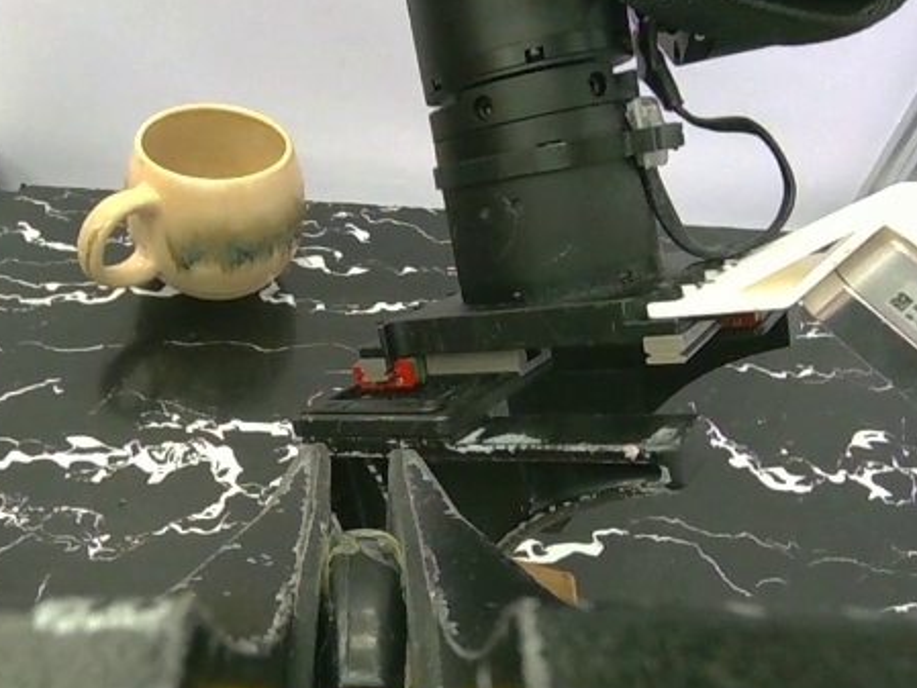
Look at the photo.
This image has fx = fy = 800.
[request] In this gripper camera view, is the beige mug at (x=203, y=197) too wide to fit between fingers that open to 7 inches? Write 1 for yes and 0 for no.
[reply] 0
[request] With the yellow-and-black utility knife at (x=366, y=648) as the destination, does the beige mug at (x=203, y=197) travel closer to the camera or farther from the camera?
[reply] Closer.
[request] Keeping the yellow-and-black utility knife at (x=366, y=648) where it is, which way must the beige mug at (x=203, y=197) be moved to reach it, right or left?
[reply] Right.
[request] If you start at the yellow-and-black utility knife at (x=366, y=648) and move toward the beige mug at (x=203, y=197) in the picture, do you go down or up?
[reply] Up.
